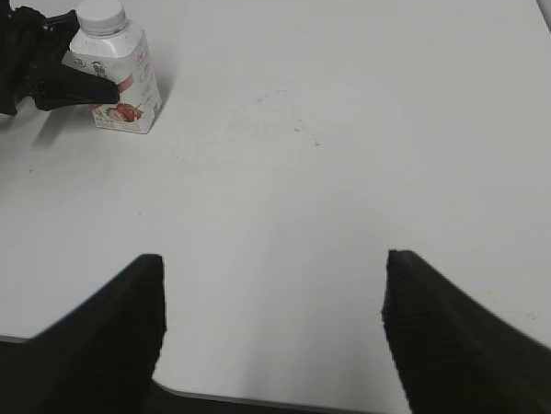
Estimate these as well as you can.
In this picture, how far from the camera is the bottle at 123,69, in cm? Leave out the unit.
40.4
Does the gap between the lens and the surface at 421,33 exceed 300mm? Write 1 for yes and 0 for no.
1
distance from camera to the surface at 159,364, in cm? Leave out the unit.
33.4
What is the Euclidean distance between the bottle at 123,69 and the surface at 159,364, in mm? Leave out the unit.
252
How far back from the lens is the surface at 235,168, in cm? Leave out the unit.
44.2
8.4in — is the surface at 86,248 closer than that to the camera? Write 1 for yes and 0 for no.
0
